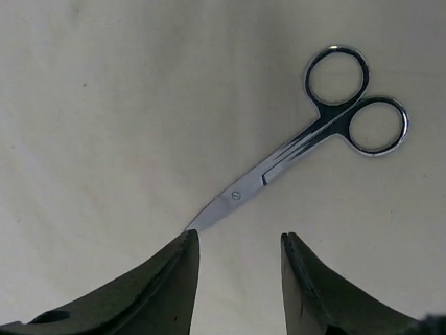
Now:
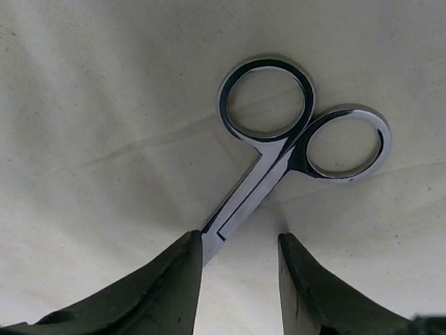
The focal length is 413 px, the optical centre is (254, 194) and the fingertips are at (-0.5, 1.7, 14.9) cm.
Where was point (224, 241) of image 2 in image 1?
[264, 185]
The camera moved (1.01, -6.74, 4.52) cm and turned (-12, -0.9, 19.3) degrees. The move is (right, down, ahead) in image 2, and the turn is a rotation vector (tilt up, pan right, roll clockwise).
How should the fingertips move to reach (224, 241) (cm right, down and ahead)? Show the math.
Same point in image 1: (264, 185)
Lens distortion: small
Corrected for the turn = (264, 185) rotated by (12, 0.9, -19.3) degrees = (252, 94)
Disparity in y = 94 - 241 = -147 px
Pixels from centre = 94 - 194 = -100 px
Depth = (focal length · move down - pixels from centre · move ahead) / disparity = (413 · (-6.74) - (-100) · 4.52) / (-147) = (-2783.62 - (-452)) / (-147) = -2331.62 / (-147) = 15.9 cm
Right of the camera = (x - centre x) · depth / focal length = (224 - 254) · 15.9 / 413 = -1.2 cm
Down from the camera = (y - centre y) · depth / focal length = (241 - 194) · 15.9 / 413 = 1.8 cm
Offset = (right, down, depth) - fingertips = (-1.2, 1.8, 15.9) - (-0.5, 1.7, 14.9) = (-0.7, 0.1, 1.0) cm
Between the fingers? maybe
